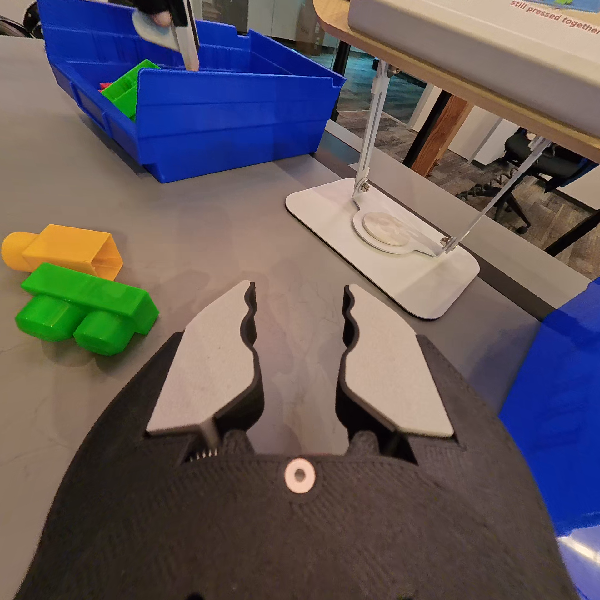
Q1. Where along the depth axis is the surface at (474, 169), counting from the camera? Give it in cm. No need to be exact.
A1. 306 cm

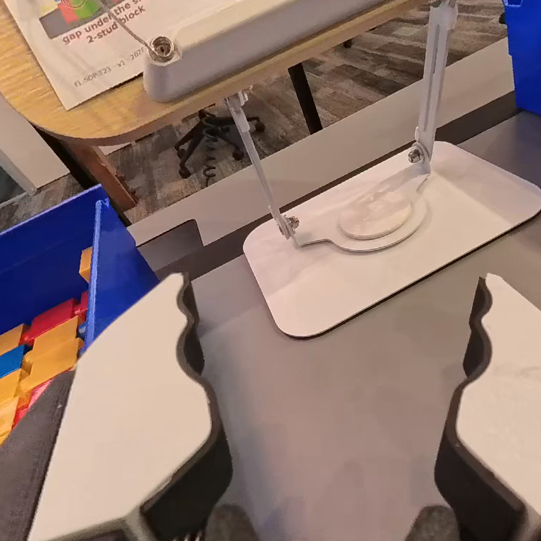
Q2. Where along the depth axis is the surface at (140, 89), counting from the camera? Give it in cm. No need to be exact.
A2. 22 cm

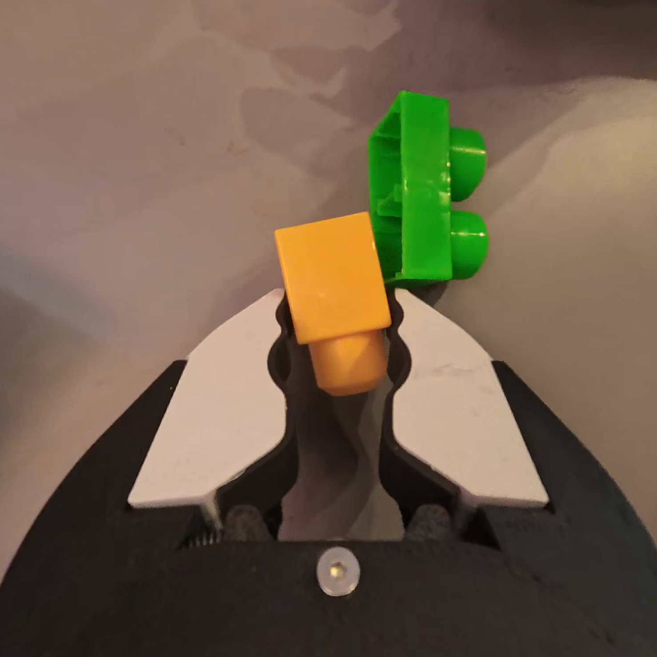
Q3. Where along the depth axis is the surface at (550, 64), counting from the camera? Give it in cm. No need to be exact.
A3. 16 cm

